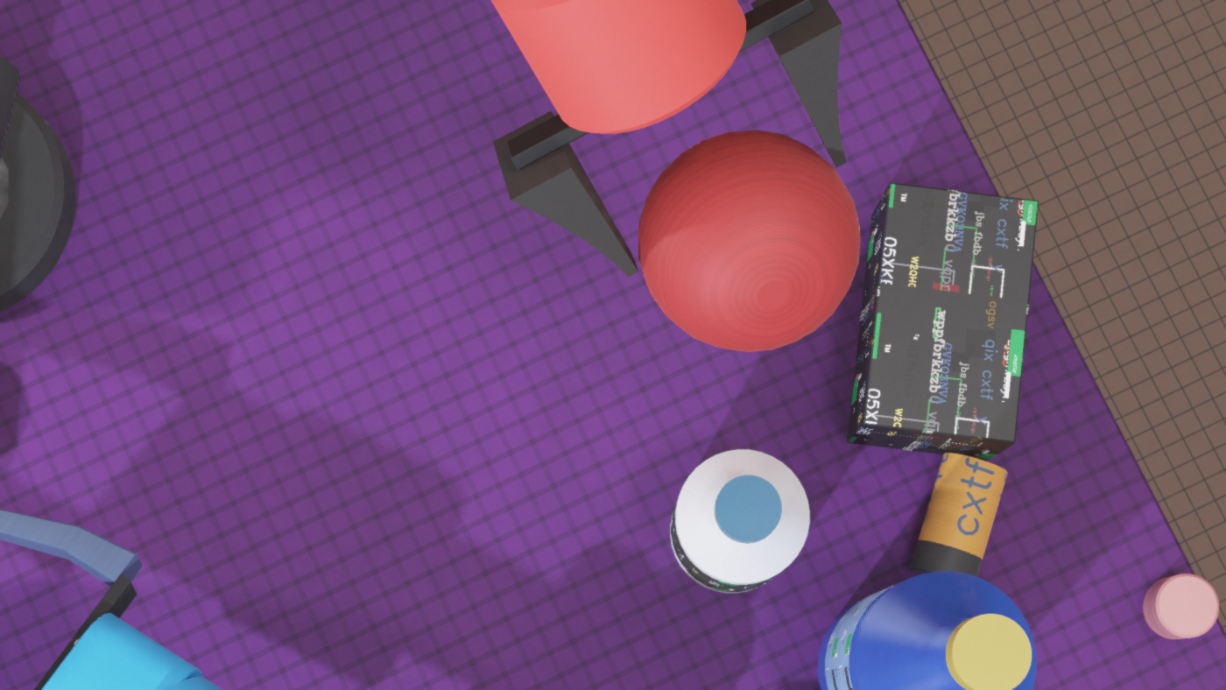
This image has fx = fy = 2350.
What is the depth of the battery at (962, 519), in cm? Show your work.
True span ≈ 3.2 cm
Opposite edges: (928, 510), (991, 528)
Span in pixels = √((991 − 928)² + (528 − 510)²) = 66 px
Distance from the camera = focal length × true span / span in pixels = 2350 × 3.2 / 66 = 113.9 cm
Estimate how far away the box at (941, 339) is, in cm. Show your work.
True span ≈ 13.0 cm
Opposite edges: (929, 452), (958, 190)
Span in pixels = √((958 − 929)² + (452 − 190)²) = 264 px
Distance from the camera = focal length × true span / span in pixels = 2350 × 13.0 / 264 = 115.7 cm
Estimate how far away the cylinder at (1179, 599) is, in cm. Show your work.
True span ≈ 3.1 cm
Opposite edges: (1175, 576), (1186, 638)
Span in pixels = √((1186 − 1175)² + (638 − 576)²) = 63 px
Distance from the camera = focal length × true span / span in pixels = 2350 × 3.1 / 63 = 115.6 cm
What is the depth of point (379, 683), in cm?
118.0
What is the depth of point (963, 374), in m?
1.13
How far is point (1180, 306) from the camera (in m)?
2.08
